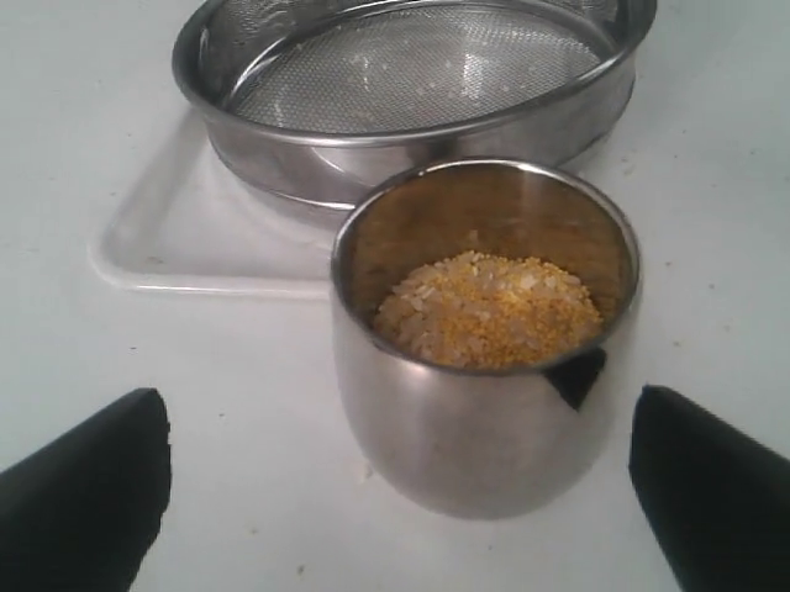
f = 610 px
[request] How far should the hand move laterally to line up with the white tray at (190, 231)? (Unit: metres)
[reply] 0.087 metres left
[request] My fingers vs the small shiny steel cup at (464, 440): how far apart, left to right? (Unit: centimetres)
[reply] 1.3 centimetres right
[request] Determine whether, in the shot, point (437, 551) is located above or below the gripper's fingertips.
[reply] Below
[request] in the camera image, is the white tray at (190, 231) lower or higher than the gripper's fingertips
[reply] Higher
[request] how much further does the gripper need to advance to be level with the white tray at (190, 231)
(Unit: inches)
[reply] Around 5.7 inches
